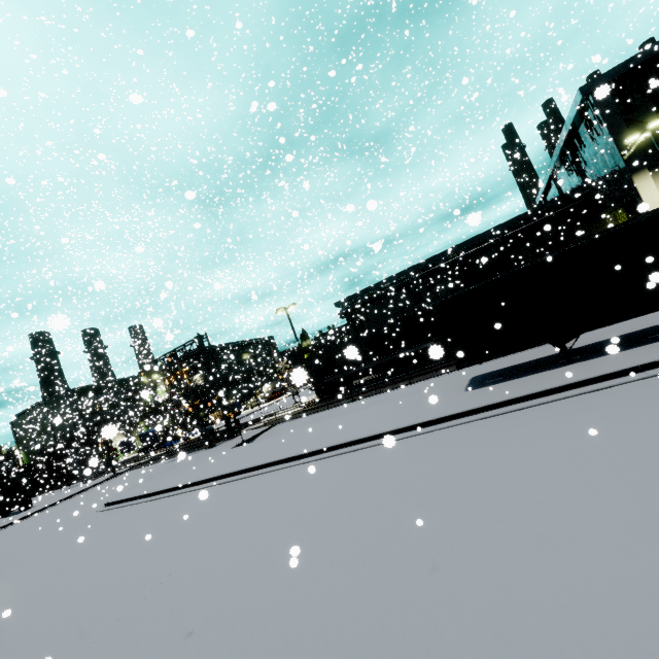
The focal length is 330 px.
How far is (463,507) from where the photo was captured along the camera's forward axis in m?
5.68

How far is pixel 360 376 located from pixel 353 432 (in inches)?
579

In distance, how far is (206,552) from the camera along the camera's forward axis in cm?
778

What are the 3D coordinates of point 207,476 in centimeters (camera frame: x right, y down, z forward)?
(-559, 672, 1509)

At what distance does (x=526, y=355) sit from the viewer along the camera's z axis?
16812 mm

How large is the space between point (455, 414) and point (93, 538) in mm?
14679

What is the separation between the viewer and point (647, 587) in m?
3.20

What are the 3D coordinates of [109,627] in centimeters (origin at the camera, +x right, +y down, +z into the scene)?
(-409, 554, 612)

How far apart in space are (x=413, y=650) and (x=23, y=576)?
14994 millimetres

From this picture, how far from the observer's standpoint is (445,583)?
13.7 feet

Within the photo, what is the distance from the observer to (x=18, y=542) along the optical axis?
722 inches

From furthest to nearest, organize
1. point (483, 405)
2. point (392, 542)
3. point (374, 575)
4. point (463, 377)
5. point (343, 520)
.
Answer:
point (463, 377)
point (483, 405)
point (343, 520)
point (392, 542)
point (374, 575)

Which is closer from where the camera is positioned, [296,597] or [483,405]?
[296,597]

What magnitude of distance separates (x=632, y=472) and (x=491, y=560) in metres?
2.69

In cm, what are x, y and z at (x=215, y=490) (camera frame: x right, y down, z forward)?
(-455, 645, 1318)

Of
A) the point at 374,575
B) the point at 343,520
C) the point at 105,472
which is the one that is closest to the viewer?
the point at 374,575

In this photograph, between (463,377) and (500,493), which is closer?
(500,493)

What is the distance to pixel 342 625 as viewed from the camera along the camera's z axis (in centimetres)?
413

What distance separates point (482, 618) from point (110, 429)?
14.9ft

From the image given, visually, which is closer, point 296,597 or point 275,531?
point 296,597

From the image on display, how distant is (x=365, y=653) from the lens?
3.62 m

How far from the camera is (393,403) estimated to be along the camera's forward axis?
15.9 meters

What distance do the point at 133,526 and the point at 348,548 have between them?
1087 cm
